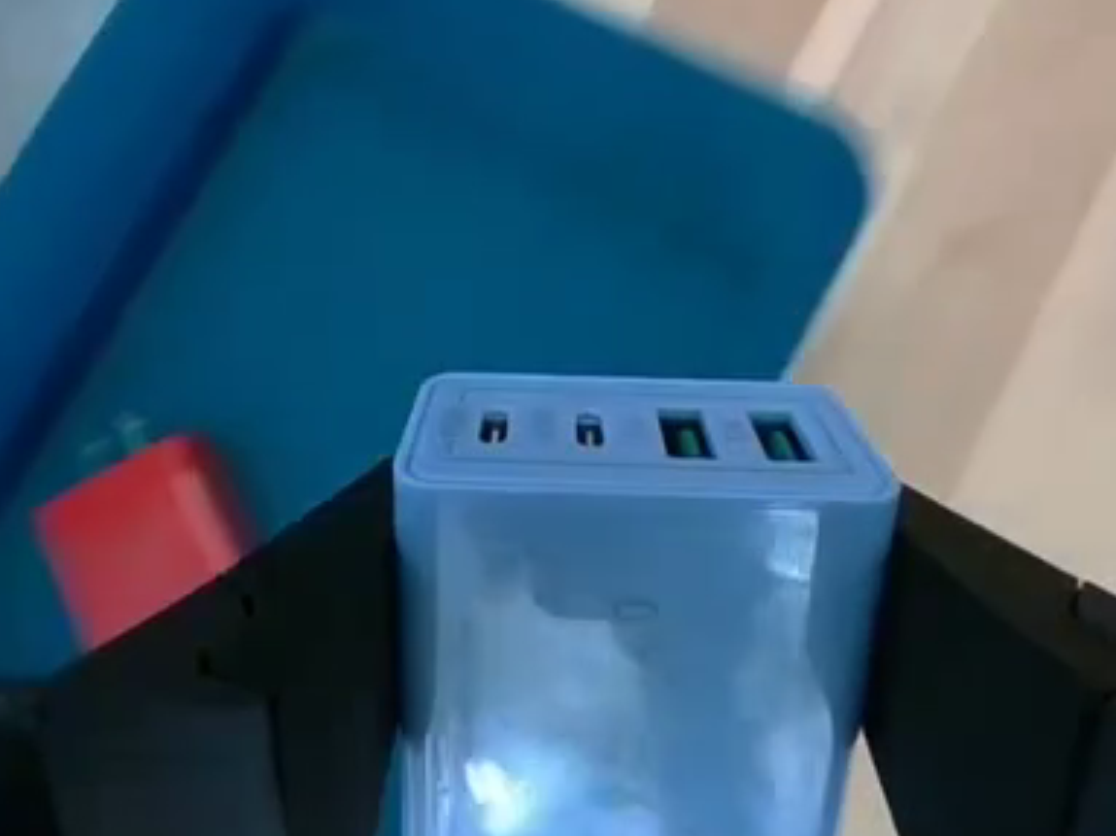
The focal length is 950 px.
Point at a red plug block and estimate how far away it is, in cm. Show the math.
Position in the image: (147, 528)
Opposite edges: (58, 581), (228, 490)
Apparent span = sqrt((228 - 58)^2 + (581 - 490)^2) = 193 px
True span ≈ 5.0 cm
Distance from the camera = focal length * true span / apparent span = 950 * 5.0 / 193 = 24.6 cm
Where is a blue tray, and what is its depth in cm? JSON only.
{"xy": [374, 179], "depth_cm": 29.3}
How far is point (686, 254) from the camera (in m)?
0.281
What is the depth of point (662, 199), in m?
0.282
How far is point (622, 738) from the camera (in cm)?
8.5
